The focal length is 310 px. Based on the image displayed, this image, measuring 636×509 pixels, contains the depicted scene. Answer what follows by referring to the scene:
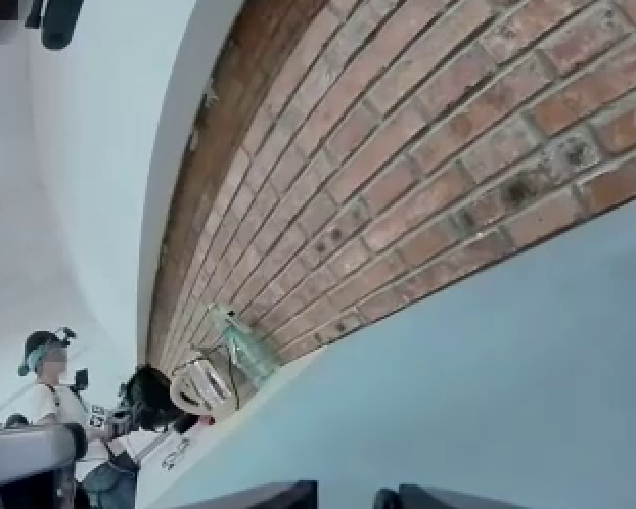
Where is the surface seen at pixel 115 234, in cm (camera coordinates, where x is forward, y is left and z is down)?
(123.1, 83.9, -11.6)

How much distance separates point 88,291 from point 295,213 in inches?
108.09

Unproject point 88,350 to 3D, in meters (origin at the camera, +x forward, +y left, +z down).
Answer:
(3.060, 2.623, 0.942)

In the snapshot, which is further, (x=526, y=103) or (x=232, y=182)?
(x=232, y=182)

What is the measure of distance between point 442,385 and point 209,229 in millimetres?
865

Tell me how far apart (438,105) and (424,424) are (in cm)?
42.3

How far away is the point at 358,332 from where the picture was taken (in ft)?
2.192

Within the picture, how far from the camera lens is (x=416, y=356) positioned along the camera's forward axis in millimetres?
361

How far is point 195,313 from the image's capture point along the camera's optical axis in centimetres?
135.0

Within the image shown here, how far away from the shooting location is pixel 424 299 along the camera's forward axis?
54.5 centimetres

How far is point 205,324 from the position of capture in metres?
1.321

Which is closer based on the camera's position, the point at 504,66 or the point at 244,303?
the point at 504,66

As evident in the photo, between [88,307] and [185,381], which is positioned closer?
[185,381]

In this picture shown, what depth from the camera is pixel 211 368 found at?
0.803 metres

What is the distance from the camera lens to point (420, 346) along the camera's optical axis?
0.381m

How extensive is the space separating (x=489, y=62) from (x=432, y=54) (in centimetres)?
8.2

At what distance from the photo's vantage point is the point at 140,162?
81.2cm
